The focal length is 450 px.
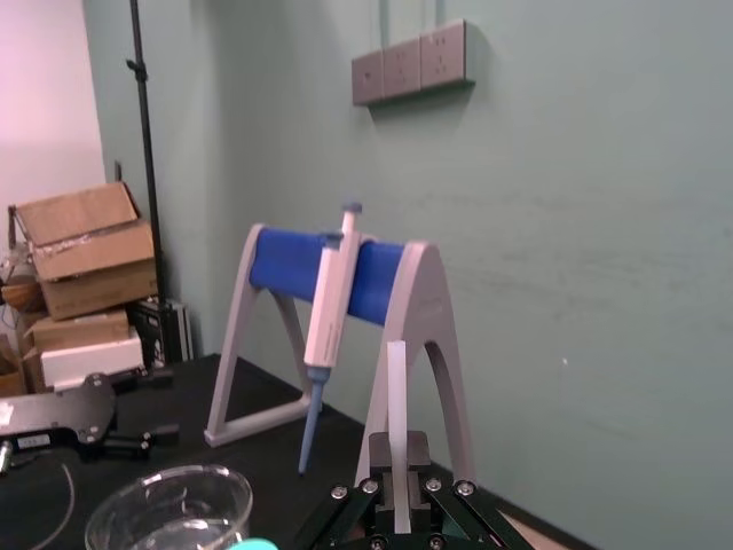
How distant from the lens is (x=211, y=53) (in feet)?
4.34

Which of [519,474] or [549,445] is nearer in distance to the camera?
[549,445]

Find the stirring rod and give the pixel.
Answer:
[397, 379]

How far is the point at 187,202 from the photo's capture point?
1601mm

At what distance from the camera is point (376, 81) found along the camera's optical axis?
83.2cm

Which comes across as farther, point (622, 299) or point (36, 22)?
point (36, 22)

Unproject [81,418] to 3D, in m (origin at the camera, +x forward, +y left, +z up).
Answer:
(0.385, 0.249, -0.117)

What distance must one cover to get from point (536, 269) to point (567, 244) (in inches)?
2.41

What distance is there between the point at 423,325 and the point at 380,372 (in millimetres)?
50

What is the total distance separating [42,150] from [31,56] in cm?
42.1

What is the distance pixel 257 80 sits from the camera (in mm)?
1169

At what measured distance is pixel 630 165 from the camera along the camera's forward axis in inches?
22.86

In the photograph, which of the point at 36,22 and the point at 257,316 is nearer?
the point at 257,316

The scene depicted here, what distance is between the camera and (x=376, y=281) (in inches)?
15.25

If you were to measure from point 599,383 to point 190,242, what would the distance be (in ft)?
4.65

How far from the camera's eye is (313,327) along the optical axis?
1.286ft

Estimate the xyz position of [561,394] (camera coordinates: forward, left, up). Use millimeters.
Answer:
(692, -294, -173)

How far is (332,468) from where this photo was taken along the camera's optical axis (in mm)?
518
